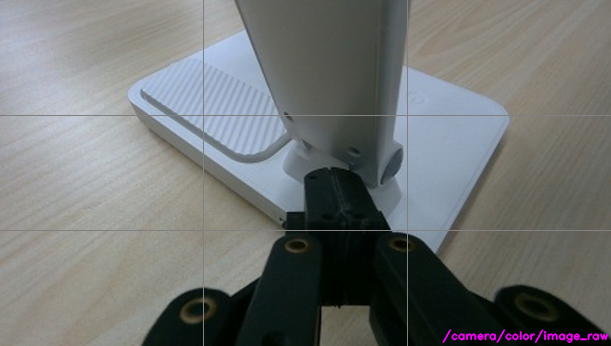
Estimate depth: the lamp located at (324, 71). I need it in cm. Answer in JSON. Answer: {"estimate_cm": 6.3}
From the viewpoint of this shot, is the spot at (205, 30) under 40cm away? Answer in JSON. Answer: {"estimate": true}
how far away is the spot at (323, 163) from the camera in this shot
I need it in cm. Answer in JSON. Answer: {"estimate_cm": 9.9}
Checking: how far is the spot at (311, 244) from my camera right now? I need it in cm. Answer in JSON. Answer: {"estimate_cm": 7.0}
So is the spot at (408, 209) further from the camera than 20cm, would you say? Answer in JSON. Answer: {"estimate": false}
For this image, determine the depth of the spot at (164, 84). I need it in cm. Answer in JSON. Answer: {"estimate_cm": 16.4}
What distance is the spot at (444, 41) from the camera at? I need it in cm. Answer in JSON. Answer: {"estimate_cm": 22.7}
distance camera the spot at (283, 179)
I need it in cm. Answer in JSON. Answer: {"estimate_cm": 12.8}
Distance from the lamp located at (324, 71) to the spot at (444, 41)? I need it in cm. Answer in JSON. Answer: {"estimate_cm": 20.6}
